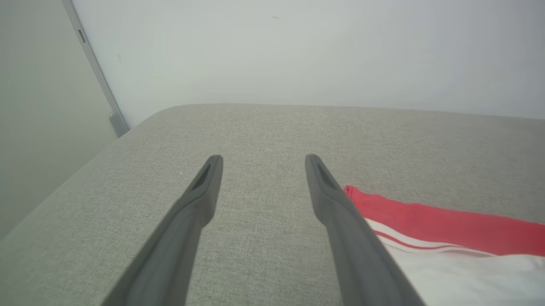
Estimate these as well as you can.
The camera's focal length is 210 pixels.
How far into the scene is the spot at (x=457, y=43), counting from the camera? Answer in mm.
499 millimetres, roughly.
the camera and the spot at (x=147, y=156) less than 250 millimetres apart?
No.
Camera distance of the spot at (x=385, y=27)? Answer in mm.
507 millimetres from the camera.
